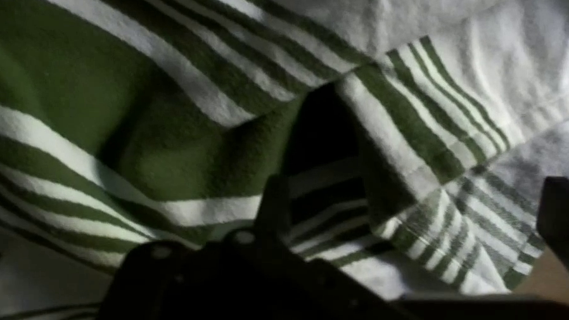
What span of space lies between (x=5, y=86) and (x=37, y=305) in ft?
0.459

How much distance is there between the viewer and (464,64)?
0.219 metres

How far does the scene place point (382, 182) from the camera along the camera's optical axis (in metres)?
0.215

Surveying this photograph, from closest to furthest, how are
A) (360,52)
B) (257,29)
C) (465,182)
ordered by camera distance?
(360,52), (257,29), (465,182)

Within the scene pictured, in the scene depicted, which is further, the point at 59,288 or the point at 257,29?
the point at 59,288

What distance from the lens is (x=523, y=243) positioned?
0.263 meters

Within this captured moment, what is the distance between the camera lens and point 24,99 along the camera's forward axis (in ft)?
0.737

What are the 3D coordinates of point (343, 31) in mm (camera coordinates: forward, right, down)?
(185, 24, -52)

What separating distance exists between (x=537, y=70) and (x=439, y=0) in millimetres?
77

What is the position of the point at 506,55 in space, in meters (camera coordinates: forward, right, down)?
(0.219, 0.109, -0.051)

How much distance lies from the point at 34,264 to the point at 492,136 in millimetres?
257

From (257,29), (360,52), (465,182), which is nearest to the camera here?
(360,52)

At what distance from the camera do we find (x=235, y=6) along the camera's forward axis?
217mm

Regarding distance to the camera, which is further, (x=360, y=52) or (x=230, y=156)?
(x=230, y=156)

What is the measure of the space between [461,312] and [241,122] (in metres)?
0.139

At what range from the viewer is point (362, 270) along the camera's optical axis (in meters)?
0.272

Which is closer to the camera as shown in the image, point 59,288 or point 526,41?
point 526,41

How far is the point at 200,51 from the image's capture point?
0.744 feet

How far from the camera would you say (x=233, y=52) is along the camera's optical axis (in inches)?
8.50

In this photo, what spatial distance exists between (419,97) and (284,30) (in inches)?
2.65

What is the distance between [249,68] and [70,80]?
9.3 cm

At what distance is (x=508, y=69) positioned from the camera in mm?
219

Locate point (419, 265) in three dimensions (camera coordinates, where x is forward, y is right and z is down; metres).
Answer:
(0.259, 0.076, 0.059)
